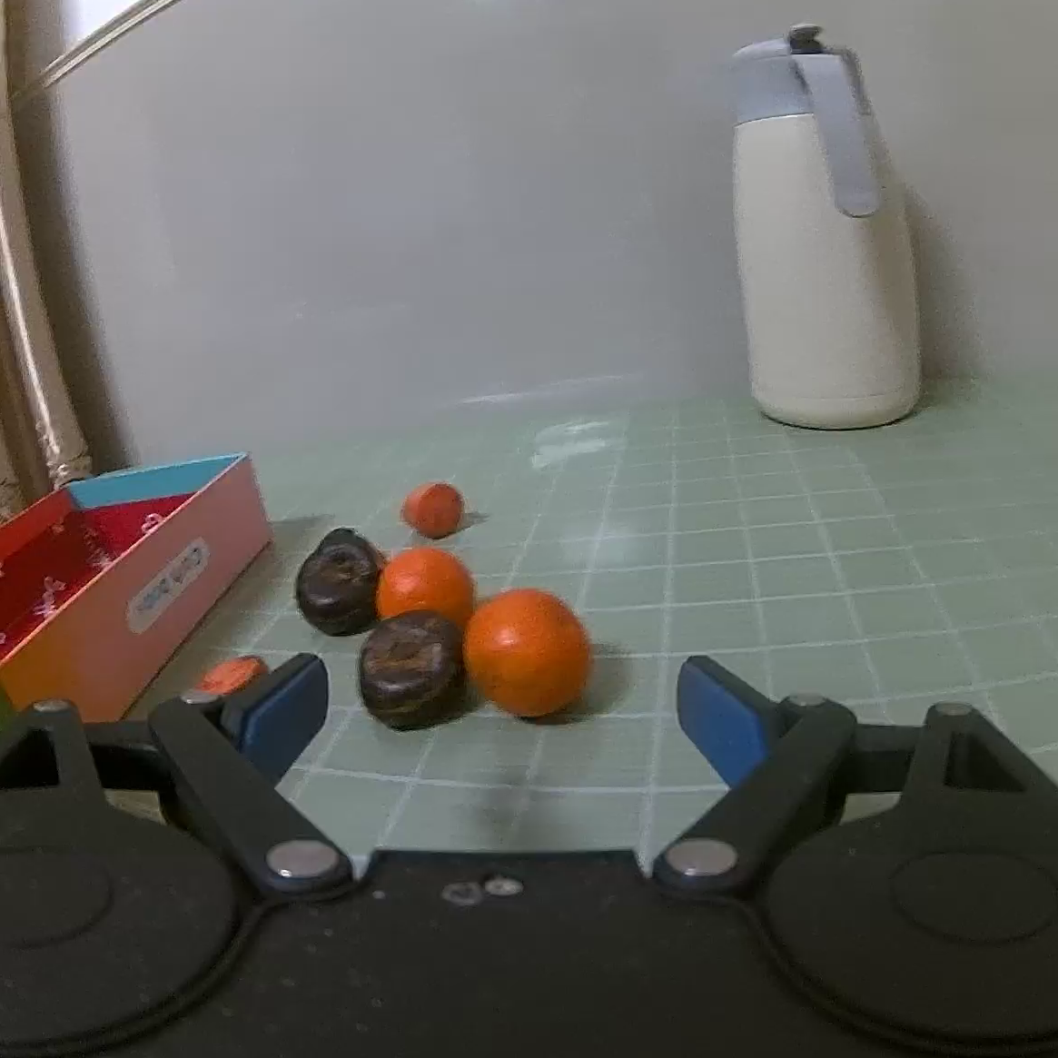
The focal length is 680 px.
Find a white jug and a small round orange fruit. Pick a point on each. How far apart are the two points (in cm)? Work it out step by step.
White jug: at (826, 267), depth ≈ 37.1 cm
Small round orange fruit: at (432, 509), depth ≈ 36.5 cm
Offset in the image plane ≈ 28.5 cm
Depth offset = 37.1 − 36.5 = 0.6 cm
Distance = √(offset in the image plane² + depth offset²) = √(28.5² + 0.6²) = 28.5 cm
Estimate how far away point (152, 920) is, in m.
0.04
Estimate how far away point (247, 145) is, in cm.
57.8
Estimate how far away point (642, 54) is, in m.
0.46
